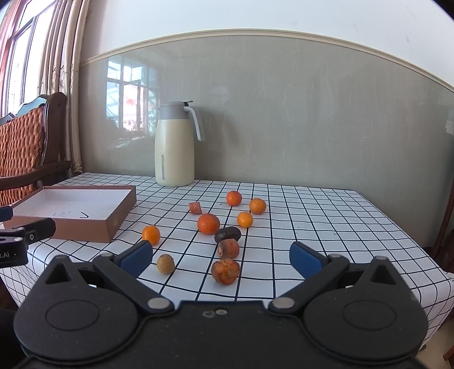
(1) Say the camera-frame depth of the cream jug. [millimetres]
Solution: 644
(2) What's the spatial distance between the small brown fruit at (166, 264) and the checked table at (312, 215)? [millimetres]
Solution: 365
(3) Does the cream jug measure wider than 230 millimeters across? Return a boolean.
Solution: false
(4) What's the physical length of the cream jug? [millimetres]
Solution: 276
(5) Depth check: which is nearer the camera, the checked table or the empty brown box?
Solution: empty brown box
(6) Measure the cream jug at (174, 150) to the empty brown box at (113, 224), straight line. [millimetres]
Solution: 344
